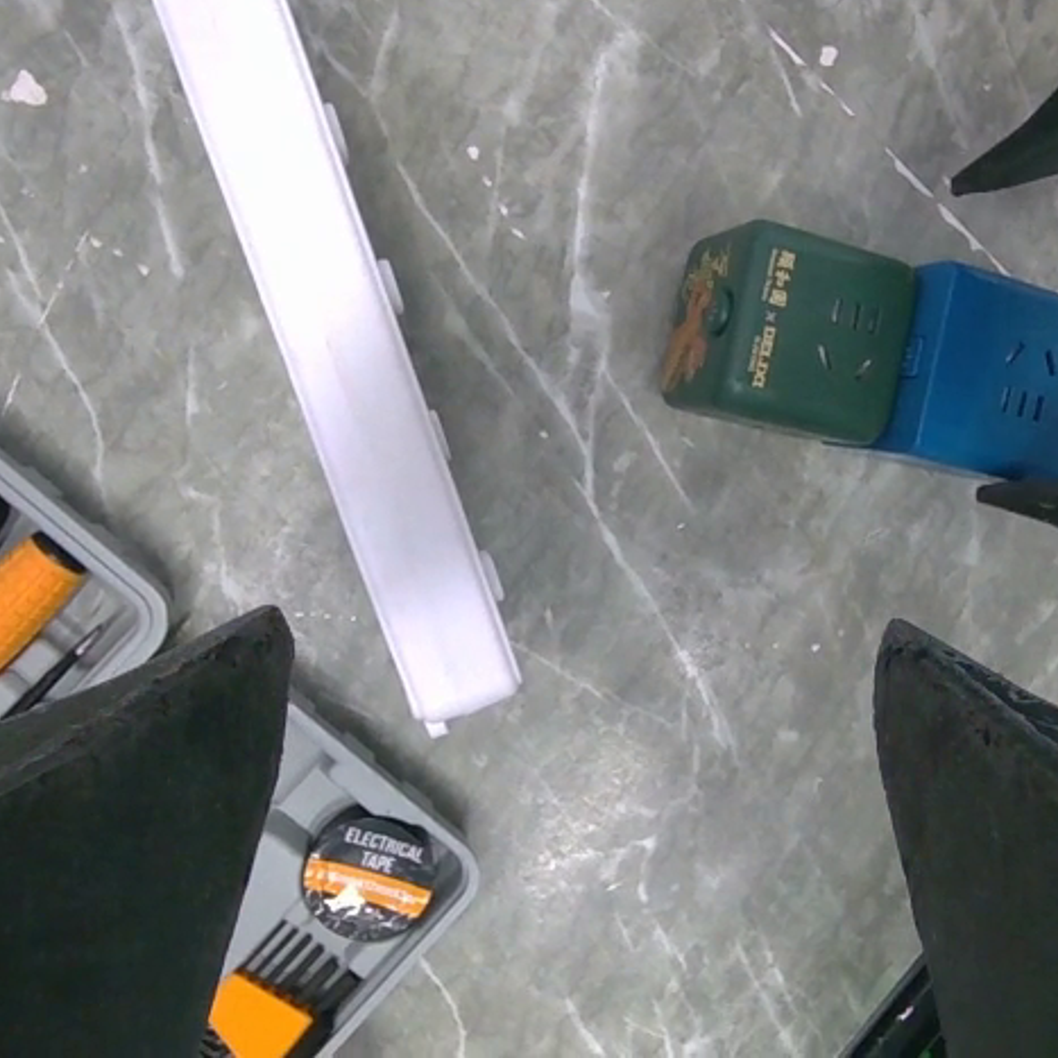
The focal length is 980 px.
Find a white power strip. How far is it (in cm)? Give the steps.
Pixel: (268, 128)
Edge pixels: (284, 356), (393, 317)
Span in the image = √((393 - 284)² + (356 - 317)²) = 116 px
Physical span ≈ 2.9 cm
Distance = focal length × physical span / span in the image = 980 × 2.9 / 116 = 24.5 cm
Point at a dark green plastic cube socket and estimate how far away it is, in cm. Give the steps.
Pixel: (796, 300)
Edge pixels: (678, 305), (902, 354)
Span in the image = √((902 - 678)² + (354 - 305)²) = 229 px
Physical span ≈ 7.2 cm
Distance = focal length × physical span / span in the image = 980 × 7.2 / 229 = 30.8 cm
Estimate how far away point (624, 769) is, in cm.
35.2
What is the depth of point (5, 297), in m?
0.302
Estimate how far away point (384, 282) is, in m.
0.255
